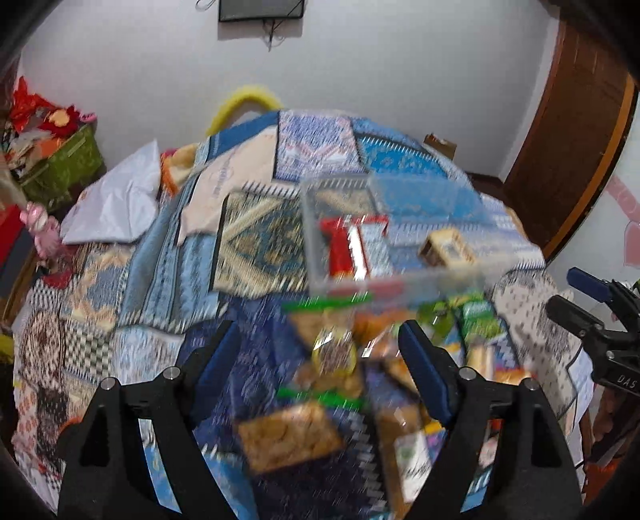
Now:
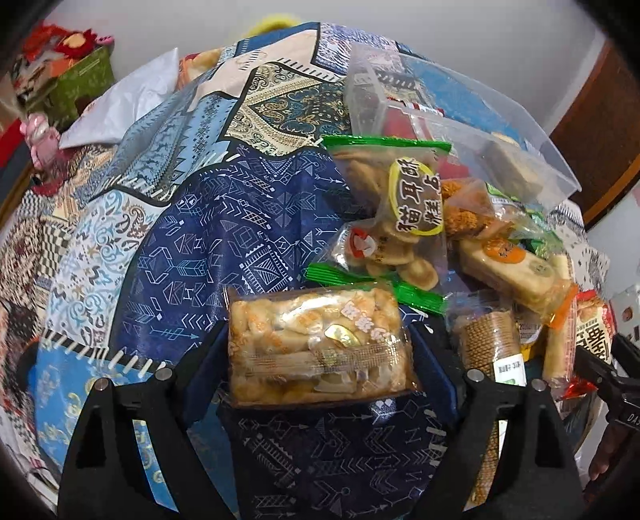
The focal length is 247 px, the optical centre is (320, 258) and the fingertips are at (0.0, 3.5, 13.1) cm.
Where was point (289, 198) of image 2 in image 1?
[266, 337]
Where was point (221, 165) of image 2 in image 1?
[216, 319]
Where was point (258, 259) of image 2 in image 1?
[251, 385]
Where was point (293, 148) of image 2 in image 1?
[264, 289]
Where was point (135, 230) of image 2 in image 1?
[163, 359]
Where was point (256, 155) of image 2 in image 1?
[238, 302]
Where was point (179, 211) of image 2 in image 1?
[193, 348]
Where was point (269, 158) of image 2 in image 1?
[248, 301]
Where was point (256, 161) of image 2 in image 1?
[239, 309]
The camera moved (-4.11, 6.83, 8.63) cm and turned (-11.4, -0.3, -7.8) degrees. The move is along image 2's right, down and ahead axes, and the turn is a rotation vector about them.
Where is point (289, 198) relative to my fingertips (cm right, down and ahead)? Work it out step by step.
In image 1: (266, 337)
Lens distortion: too large to triangulate
Depth ≈ 17.5 cm
Right of the camera = (x - centre x) · depth / focal length = (289 - 320) · 17.5 / 247 = -2.2 cm
Down from the camera = (y - centre y) · depth / focal length = (198 - 258) · 17.5 / 247 = -4.3 cm
From the fingertips = (right, down, depth) - fingertips = (-2.2, -4.3, 17.5) - (0.0, 3.5, 13.1) = (-2.2, -7.8, 4.4) cm
Between the fingers? no
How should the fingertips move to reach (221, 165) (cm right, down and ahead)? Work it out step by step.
In image 1: (216, 319)
Lens distortion: too large to triangulate
Depth ≈ 16.1 cm
Right of the camera ≈ -7.3 cm
Down from the camera ≈ -6.8 cm
From the fingertips = (right, down, depth) - fingertips = (-7.3, -6.8, 16.1) - (0.0, 3.5, 13.1) = (-7.3, -10.3, 3.0) cm
Between the fingers? no
